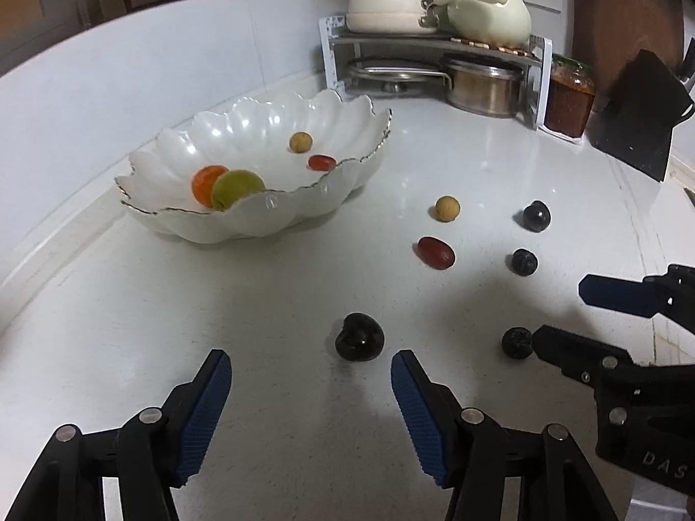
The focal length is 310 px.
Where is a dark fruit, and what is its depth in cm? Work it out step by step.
Position in the image: (360, 341)
Edges: (351, 361), (370, 317)
Apparent span = sqrt((370 - 351)^2 + (361 - 317)^2) = 48 px
Physical span ≈ 2.7 cm
Distance from the camera = focal length * physical span / apparent span = 310 * 2.7 / 48 = 17.4 cm
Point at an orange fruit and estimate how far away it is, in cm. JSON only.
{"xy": [205, 177], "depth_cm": 28.5}
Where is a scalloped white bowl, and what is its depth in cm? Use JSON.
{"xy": [250, 136], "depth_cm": 38.6}
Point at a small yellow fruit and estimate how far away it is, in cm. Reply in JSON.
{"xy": [448, 207], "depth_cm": 24.6}
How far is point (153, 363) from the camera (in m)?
0.20
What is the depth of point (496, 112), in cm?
42.4
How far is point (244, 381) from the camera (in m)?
0.18
